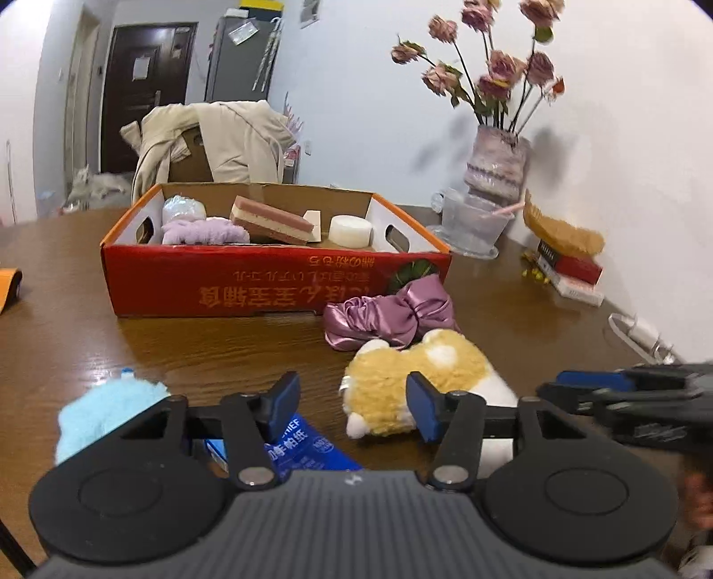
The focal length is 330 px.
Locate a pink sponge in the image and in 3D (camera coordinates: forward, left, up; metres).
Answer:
(272,221), at (0.382, 0.100, 0.091)

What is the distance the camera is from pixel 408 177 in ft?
3.459

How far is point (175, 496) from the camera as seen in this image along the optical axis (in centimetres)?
4.7

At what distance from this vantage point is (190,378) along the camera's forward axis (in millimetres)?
212

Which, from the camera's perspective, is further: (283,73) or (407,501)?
(283,73)

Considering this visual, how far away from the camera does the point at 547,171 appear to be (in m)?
0.620

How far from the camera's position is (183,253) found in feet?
0.756

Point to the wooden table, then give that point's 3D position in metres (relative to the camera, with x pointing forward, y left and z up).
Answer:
(187, 352), at (0.233, 0.131, -0.043)

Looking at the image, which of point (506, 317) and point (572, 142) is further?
point (572, 142)

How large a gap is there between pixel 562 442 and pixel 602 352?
0.406 m

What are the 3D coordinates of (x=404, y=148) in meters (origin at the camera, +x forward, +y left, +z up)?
(1.057, -0.166, 0.514)

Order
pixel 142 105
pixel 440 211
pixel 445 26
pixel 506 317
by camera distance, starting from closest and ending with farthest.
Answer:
1. pixel 506 317
2. pixel 445 26
3. pixel 440 211
4. pixel 142 105

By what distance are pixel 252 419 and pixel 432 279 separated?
0.241m

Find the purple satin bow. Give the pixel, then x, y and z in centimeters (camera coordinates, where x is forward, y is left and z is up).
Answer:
(388, 312), at (25.8, -2.5, -1.2)

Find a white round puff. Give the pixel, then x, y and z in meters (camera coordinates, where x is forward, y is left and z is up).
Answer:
(351,230), at (0.455, 0.007, 0.092)

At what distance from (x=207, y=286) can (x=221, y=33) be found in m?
2.938

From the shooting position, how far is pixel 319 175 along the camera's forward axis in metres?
1.671

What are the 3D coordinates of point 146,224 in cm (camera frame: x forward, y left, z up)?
(32.2, 24.2, 8.4)

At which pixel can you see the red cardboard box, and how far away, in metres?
(268, 285), 0.271 metres

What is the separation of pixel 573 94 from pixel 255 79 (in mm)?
2687

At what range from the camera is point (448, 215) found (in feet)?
1.843

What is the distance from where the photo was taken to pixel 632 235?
469 mm

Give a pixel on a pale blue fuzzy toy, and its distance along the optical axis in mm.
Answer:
[107, 410], 133 mm
